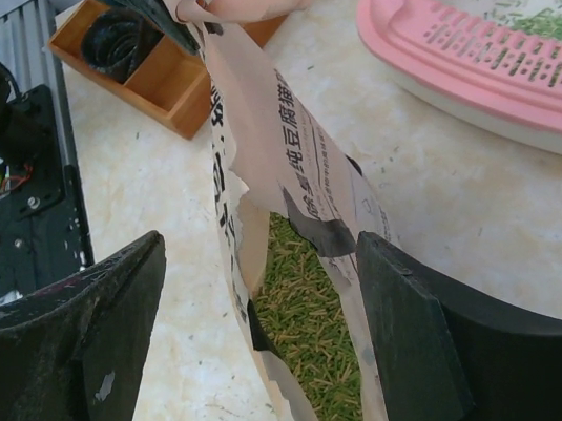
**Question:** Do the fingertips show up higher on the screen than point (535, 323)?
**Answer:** yes

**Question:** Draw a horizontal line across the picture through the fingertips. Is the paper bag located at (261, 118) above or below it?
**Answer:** above

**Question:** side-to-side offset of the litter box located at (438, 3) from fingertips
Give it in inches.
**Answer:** 5.6 inches to the right

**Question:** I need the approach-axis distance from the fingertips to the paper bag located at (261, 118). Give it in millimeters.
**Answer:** 24 millimeters

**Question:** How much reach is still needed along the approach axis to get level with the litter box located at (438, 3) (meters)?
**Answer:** 0.258 meters

